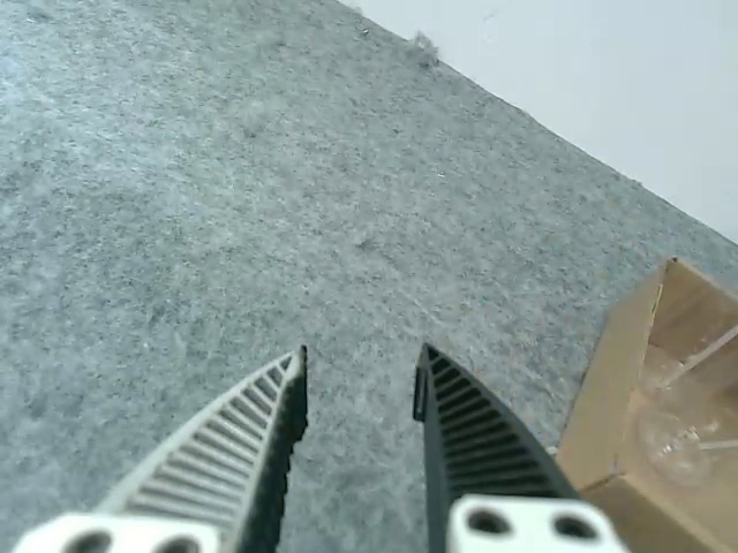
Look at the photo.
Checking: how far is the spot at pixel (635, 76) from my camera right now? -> 42.8 centimetres
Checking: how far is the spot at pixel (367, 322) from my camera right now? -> 23.7 centimetres
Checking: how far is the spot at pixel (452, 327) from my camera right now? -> 24.9 centimetres
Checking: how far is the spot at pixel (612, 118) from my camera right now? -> 45.1 centimetres
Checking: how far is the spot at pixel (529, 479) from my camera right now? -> 9.1 centimetres
